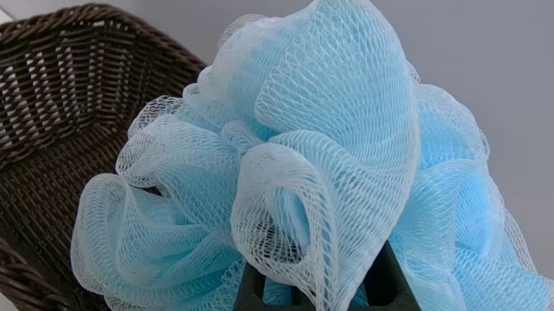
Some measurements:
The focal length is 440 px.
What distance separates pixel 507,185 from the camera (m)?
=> About 0.247 m from the camera.
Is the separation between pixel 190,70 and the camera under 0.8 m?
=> yes
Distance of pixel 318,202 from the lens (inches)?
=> The camera is 3.0 in from pixel 318,202.
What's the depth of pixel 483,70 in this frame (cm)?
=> Estimated at 22.9 cm.
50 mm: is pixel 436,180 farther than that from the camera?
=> yes
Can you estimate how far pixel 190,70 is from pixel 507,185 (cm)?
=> The distance is about 22.8 cm.
